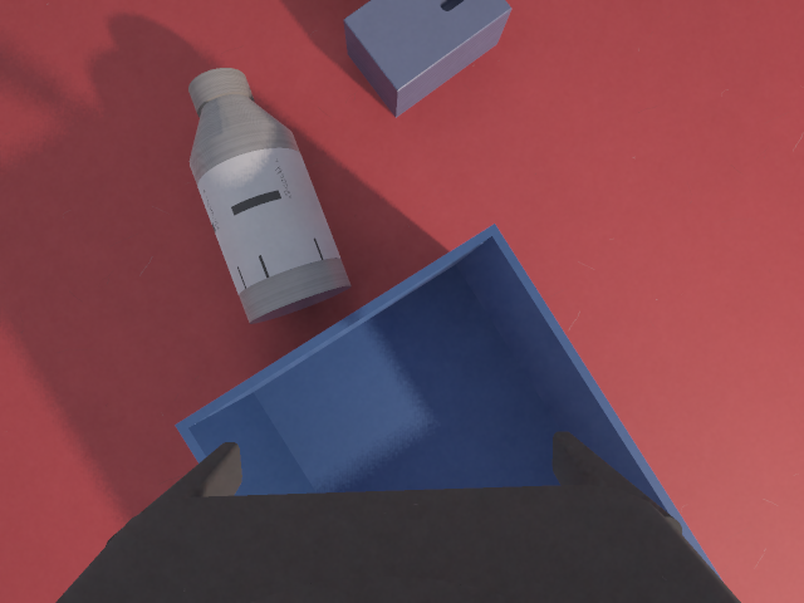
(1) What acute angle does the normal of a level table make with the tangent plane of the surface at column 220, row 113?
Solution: 59 deg
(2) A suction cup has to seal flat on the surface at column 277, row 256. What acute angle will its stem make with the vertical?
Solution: 2 deg
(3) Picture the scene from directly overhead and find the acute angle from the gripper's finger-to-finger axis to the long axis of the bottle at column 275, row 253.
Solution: 71 deg
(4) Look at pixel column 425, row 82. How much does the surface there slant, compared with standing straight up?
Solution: 0 deg
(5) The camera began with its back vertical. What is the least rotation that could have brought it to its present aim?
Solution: 87 deg
